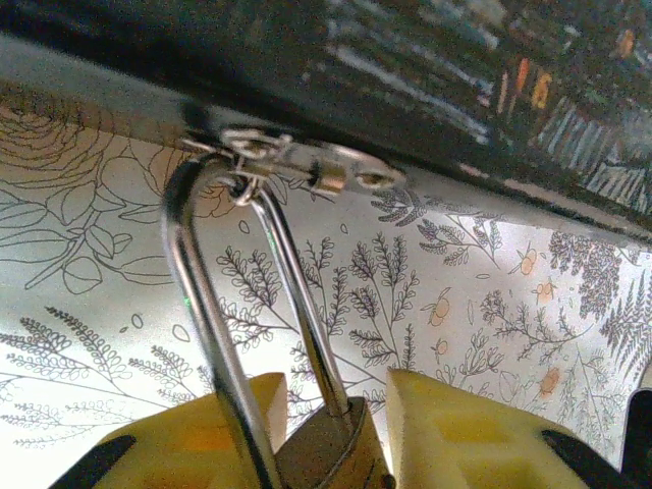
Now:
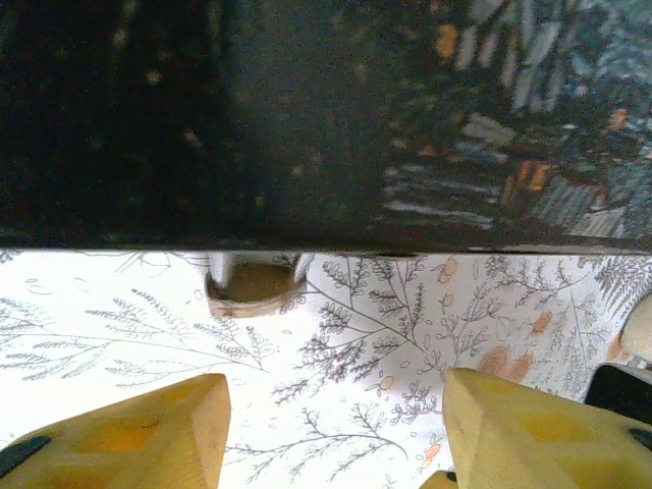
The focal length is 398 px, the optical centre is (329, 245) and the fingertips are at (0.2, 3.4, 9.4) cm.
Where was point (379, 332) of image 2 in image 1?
[364, 383]
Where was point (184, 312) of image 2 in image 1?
[118, 342]
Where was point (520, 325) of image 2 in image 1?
[525, 383]
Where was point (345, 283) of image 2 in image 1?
[321, 319]
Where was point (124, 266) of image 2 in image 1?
[40, 277]
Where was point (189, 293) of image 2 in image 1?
[126, 319]
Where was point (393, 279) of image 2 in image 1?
[377, 318]
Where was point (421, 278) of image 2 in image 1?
[409, 319]
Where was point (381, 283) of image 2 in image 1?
[363, 322]
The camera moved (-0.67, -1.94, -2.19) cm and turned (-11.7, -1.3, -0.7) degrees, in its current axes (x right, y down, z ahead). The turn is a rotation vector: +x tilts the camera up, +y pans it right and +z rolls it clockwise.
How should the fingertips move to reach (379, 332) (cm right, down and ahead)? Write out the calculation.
Same point in image 1: (364, 383)
Lens distortion: small
Corrected for the turn = (364, 383) rotated by (11.7, 1.3, 0.7) degrees = (370, 297)
Parallax in y = 297 - 332 = -35 px
Pixels from centre = 297 - 245 = 52 px
Depth = (focal length · move down - pixels from centre · move ahead) / parallax = (398 · (-1.94) - 52 · (-2.19)) / (-35) = (-772.12 - (-113.88)) / (-35) = -658.24 / (-35) = 18.8 cm
Right of the camera = (x - centre x) · depth / focal length = (379 - 329) · 18.8 / 398 = 2.4 cm
Down from the camera = (y - centre y) · depth / focal length = (332 - 245) · 18.8 / 398 = 4.1 cm
Offset = (right, down, depth) - fingertips = (2.4, 4.1, 18.8) - (0.2, 3.4, 9.4) = (2.2, 0.7, 9.4) cm
If I closed now, would that point be between the fingertips? no
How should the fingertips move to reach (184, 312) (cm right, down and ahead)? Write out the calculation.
Same point in image 1: (118, 342)
Lens distortion: small
Corrected for the turn = (118, 342) rotated by (11.7, 1.3, 0.7) degrees = (134, 256)
Parallax in y = 256 - 312 = -56 px
Pixels from centre = 256 - 245 = 11 px
Depth = (focal length · move down - pixels from centre · move ahead) / parallax = (398 · (-1.94) - 11 · (-2.19)) / (-56) = (-772.12 - (-24.09)) / (-56) = -748.03 / (-56) = 13.4 cm
Right of the camera = (x - centre x) · depth / focal length = (184 - 329) · 13.4 / 398 = -4.9 cm
Down from the camera = (y - centre y) · depth / focal length = (312 - 245) · 13.4 / 398 = 2.3 cm
Offset = (right, down, depth) - fingertips = (-4.9, 2.3, 13.4) - (0.2, 3.4, 9.4) = (-5.1, -1.1, 4.0) cm
If I closed now, would that point be between the fingertips? no
